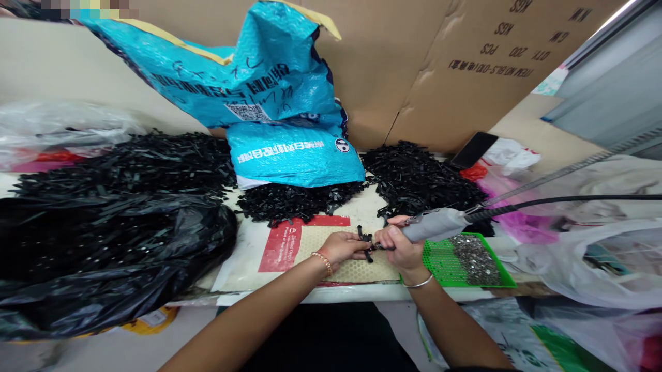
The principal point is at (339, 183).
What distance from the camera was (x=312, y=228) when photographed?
0.412 m

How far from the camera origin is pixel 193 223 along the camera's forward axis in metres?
0.286

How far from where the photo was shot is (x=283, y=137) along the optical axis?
0.404m

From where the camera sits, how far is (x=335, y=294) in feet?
1.064

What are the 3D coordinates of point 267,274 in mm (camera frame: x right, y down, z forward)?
(-153, 256, 344)

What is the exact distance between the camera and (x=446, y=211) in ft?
0.677

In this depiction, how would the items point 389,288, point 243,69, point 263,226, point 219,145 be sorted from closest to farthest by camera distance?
point 243,69, point 389,288, point 263,226, point 219,145

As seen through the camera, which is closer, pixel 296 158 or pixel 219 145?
pixel 296 158

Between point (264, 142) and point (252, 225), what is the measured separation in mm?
284

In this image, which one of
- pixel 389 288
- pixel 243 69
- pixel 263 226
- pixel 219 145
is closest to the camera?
pixel 243 69

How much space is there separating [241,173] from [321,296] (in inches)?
16.15

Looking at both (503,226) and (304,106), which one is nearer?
(304,106)

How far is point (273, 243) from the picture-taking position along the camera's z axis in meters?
0.389

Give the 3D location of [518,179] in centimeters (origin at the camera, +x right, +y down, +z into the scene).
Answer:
(55.4, -2.0, 50.2)

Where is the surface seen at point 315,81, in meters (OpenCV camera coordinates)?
(-0.047, -0.268, 0.318)

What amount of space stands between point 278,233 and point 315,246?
10.7 cm

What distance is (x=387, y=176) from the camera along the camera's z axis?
0.575 metres

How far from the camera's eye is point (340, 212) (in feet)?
1.554

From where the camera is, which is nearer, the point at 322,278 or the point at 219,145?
the point at 322,278

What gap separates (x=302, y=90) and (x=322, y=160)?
19.5cm

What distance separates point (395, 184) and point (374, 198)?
9.9 cm

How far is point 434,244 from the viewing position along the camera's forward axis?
16.67 inches

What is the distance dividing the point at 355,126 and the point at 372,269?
55.8 centimetres
